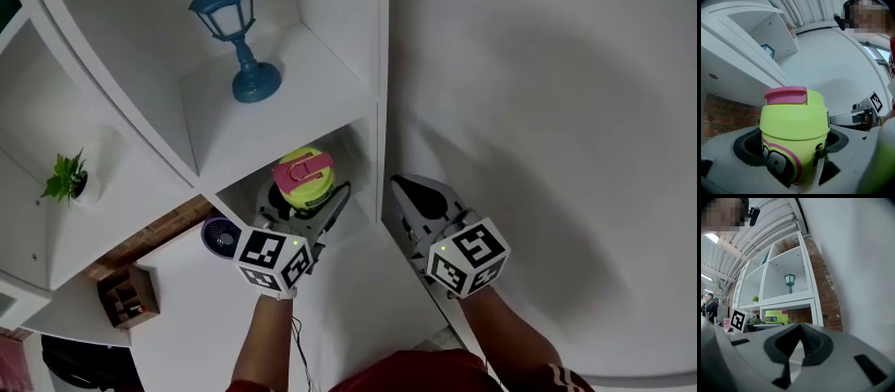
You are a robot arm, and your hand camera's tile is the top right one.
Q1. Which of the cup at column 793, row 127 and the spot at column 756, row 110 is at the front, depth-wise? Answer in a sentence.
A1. Of the cup at column 793, row 127 and the spot at column 756, row 110, nearest the camera position is the cup at column 793, row 127.

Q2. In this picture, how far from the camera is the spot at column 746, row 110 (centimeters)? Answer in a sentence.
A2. The depth of the spot at column 746, row 110 is 26.4 centimeters.

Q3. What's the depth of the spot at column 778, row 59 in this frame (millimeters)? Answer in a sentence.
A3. The z-distance from the camera to the spot at column 778, row 59 is 350 millimeters.

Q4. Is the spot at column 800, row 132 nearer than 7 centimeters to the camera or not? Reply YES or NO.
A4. YES

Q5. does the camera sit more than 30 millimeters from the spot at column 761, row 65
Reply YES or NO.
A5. YES

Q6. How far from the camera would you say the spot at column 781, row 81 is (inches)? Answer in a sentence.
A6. Measured from the camera, the spot at column 781, row 81 is 3.9 inches away.

